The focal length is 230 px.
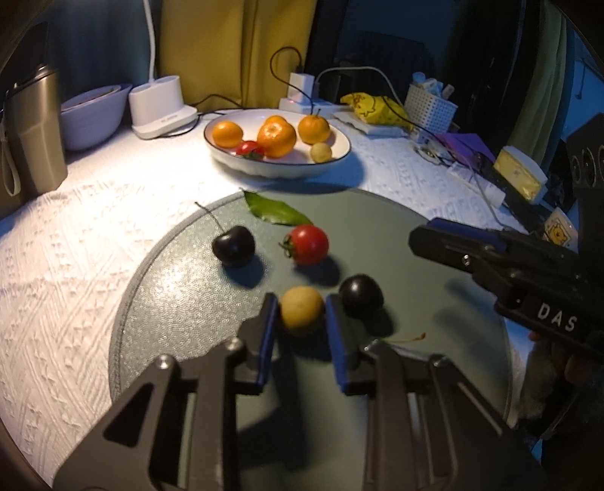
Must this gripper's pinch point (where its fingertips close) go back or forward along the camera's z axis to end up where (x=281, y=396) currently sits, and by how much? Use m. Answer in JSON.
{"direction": "back", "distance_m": 0.030}

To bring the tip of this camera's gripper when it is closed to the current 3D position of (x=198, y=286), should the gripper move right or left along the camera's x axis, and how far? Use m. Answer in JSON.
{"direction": "left", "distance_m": 0.064}

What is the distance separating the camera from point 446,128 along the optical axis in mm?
429

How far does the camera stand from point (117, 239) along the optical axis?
0.143 meters

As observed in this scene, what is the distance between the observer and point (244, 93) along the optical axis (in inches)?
14.41

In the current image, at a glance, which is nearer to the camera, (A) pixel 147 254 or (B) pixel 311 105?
(A) pixel 147 254

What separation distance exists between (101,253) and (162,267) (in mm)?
63

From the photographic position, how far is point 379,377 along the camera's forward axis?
62 millimetres

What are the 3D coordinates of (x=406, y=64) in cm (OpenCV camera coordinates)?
(31.6, -53.4, 47.7)

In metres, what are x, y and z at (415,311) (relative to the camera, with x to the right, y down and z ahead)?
(0.084, 0.049, 0.148)

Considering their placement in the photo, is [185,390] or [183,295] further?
[183,295]

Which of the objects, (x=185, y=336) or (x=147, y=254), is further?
(x=147, y=254)

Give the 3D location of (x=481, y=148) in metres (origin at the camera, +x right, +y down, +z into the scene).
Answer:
(0.442, -0.233, 0.397)

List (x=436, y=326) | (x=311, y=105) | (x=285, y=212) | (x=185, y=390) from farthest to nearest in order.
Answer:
(x=311, y=105) > (x=285, y=212) > (x=436, y=326) > (x=185, y=390)

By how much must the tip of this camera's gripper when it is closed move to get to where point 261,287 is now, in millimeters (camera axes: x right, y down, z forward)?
(-25, -7, 12)

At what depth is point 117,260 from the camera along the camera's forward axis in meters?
0.132

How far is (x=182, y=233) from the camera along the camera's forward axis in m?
0.159

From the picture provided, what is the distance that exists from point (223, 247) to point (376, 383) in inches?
4.30

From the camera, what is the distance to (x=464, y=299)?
0.162 metres

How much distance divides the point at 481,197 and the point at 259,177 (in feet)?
1.217

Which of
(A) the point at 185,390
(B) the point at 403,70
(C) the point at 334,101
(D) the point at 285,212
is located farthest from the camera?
(B) the point at 403,70

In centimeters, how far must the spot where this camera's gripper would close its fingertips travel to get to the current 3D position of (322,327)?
2.0

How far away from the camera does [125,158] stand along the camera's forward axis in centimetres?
21.9

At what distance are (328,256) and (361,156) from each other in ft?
0.662

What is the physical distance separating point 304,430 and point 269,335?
0.060m

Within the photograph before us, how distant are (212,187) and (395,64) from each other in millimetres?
639

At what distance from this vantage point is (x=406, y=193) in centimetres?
26.1
